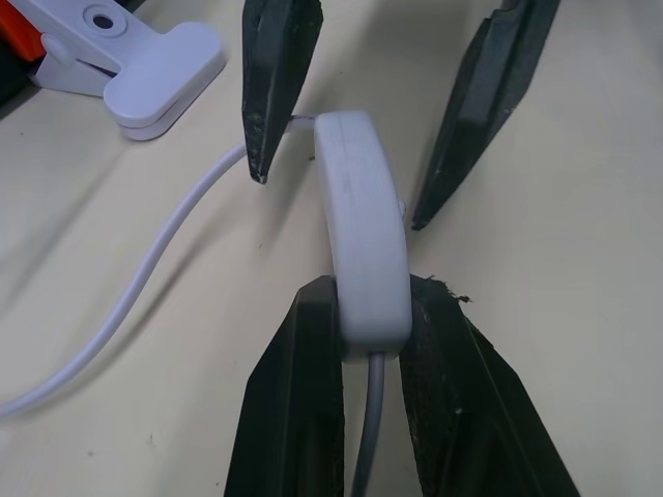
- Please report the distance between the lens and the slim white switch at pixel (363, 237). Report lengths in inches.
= 3.0
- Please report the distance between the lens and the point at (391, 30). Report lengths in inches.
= 8.3
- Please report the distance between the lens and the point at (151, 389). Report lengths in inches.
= 5.0
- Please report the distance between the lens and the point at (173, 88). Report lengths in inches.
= 7.5
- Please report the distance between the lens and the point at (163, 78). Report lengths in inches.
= 7.5
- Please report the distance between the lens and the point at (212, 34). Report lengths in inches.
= 8.2
